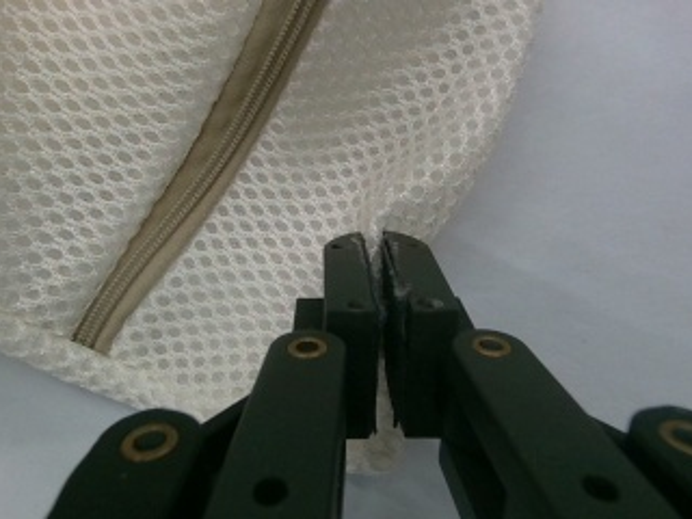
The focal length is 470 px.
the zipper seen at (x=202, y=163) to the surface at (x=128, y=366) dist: 49 mm
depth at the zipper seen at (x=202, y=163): 113 mm
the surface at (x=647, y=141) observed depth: 125 mm
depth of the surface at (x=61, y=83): 107 mm
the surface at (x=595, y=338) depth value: 108 mm
